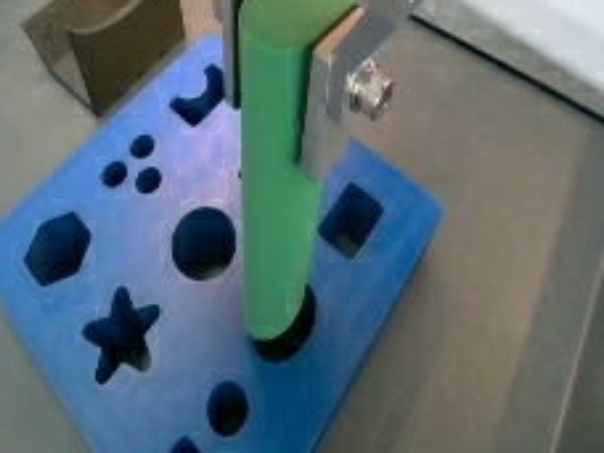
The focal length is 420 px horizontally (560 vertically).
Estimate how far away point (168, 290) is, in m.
0.26
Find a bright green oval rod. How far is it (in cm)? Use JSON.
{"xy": [282, 19], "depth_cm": 12.2}
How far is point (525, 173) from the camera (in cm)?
35.6
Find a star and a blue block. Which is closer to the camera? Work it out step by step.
Star: at (120, 337), depth ≈ 26.9 cm
Blue block: at (56, 266), depth ≈ 30.2 cm
Comparison: 26.9 < 30.2
Closer: star
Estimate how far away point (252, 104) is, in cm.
13.1
